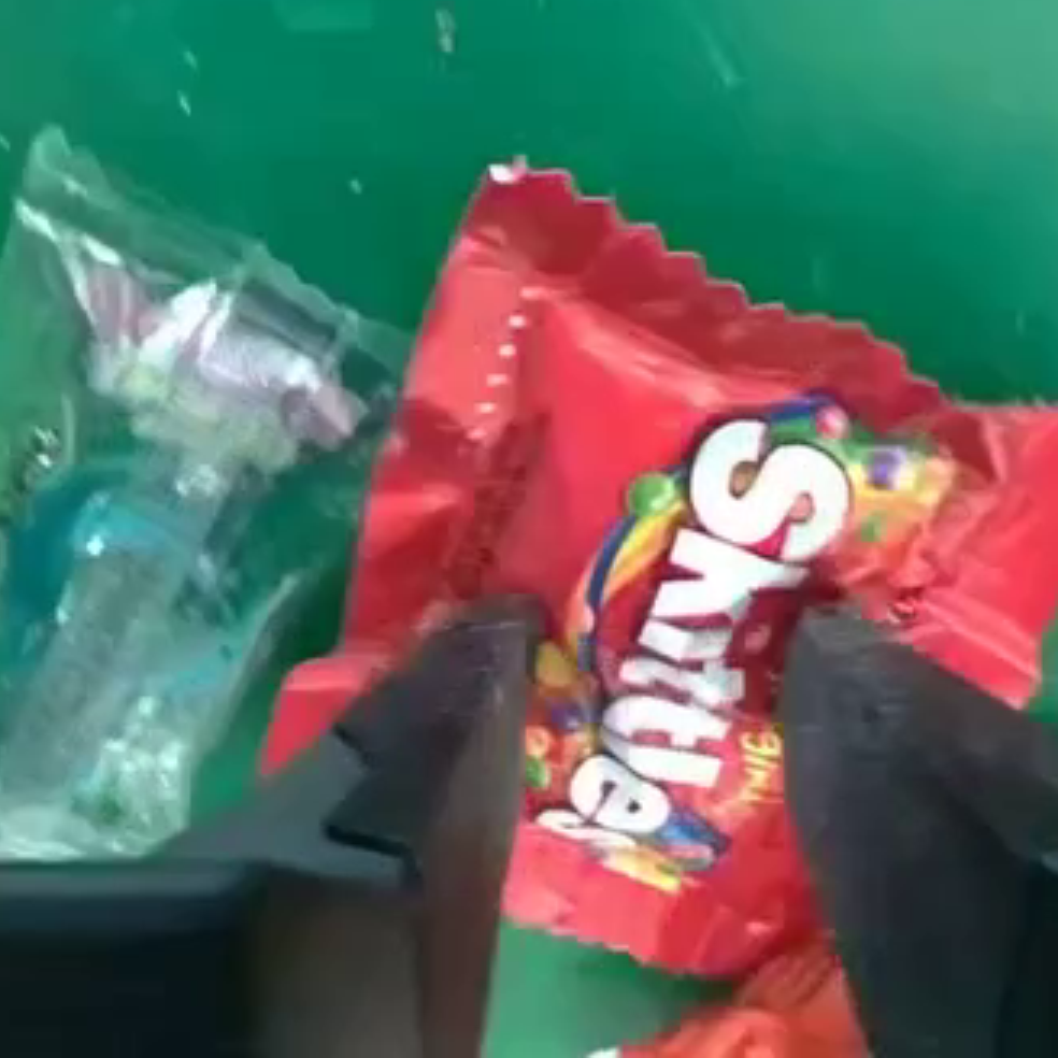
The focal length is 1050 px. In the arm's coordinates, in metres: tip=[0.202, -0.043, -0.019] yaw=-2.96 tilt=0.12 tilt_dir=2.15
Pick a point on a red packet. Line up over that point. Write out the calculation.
Red packet: pixel (682, 462)
Going straight down, the gripper lands at: (673, 649)
Offset right in the picture ≈ -0.002 m
Offset up in the picture ≈ 0.026 m
Picture right, in the arm's axes = (cos(yaw), sin(yaw)) = (cos(-2.96), sin(-2.96)) = (-0.984, -0.181)
Picture up, in the arm's axes = (-sin(yaw), cos(yaw)) = (0.181, -0.984)
Move = offset right * picture right + offset up * picture up = -0.002 * (-0.984, -0.181) + 0.026 * (0.181, -0.984) = (0.007, -0.025) m
Goal = tip + move = (0.202, -0.043) + (0.007, -0.025) = (0.209, -0.068) m
Length of the move = sqrt(0.007^2 + (-0.025)^2) = 0.026 m
Lined up before moving (within 0.02 m)? 0.026 >= 0.02, so no
